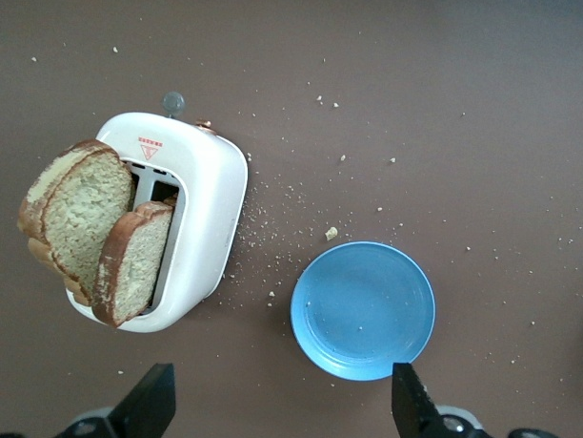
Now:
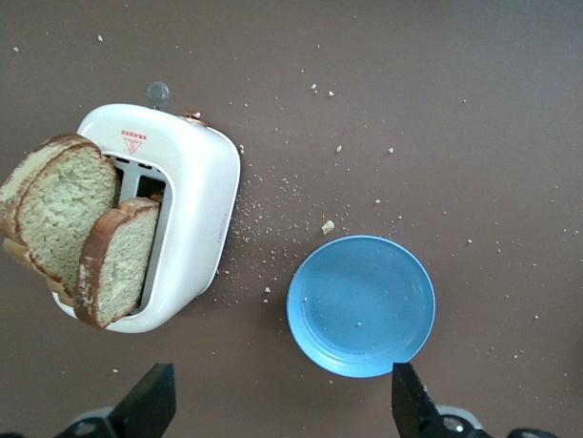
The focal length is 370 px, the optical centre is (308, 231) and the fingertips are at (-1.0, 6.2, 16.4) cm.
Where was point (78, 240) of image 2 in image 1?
[95, 242]
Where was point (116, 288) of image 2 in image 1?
[131, 288]
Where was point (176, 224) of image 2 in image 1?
[188, 228]
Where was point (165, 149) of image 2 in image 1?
[179, 156]
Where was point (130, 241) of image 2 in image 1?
[146, 242]
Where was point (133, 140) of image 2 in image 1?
[150, 147]
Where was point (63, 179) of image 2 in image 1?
[84, 183]
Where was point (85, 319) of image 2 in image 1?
[102, 316]
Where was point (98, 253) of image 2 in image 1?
[117, 253]
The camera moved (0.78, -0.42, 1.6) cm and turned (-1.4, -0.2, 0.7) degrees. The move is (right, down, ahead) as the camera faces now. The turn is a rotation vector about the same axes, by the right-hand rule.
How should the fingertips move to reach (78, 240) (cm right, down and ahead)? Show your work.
Match in image 1: (95, 242)
Lens distortion: small
With the camera's turn undone = (95, 242) rotated by (1.4, 0.2, -0.7) degrees = (97, 236)
Parallax in x = 97 - 78 = 19 px
Pixels from centre = 97 - 308 = -211 px
Depth = (focal length * move right - pixels from centre * move ahead) / parallax = (370 * 0.78 - (-211) * 1.6) / 19 = (288.6 - (-337.6)) / 19 = 626.2 / 19 = 33.0 cm
Right of the camera ≈ -20.7 cm
Down from the camera ≈ 0.9 cm
Offset = (right, down, depth) - fingertips = (-20.7, 0.9, 33.0) - (-1.0, 6.2, 16.4) = (-19.7, -5.3, 16.6) cm
If I closed now, would that point be between the fingertips? no
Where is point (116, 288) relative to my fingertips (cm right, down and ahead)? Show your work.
Match in image 1: (131, 288)
Lens distortion: small
With the camera's turn undone = (131, 288) rotated by (1.4, 0.2, -0.7) degrees = (134, 281)
Parallax in x = 134 - 116 = 18 px
Pixels from centre = 134 - 308 = -174 px
Depth = (focal length * move right - pixels from centre * move ahead) / parallax = (370 * 0.78 - (-174) * 1.6) / 18 = (288.6 - (-278.4)) / 18 = 567 / 18 = 31.5 cm
Right of the camera ≈ -16.5 cm
Down from the camera ≈ 4.9 cm
Offset = (right, down, depth) - fingertips = (-16.5, 4.9, 31.5) - (-1.0, 6.2, 16.4) = (-15.5, -1.3, 15.1) cm
If I closed now, would that point be between the fingertips? no
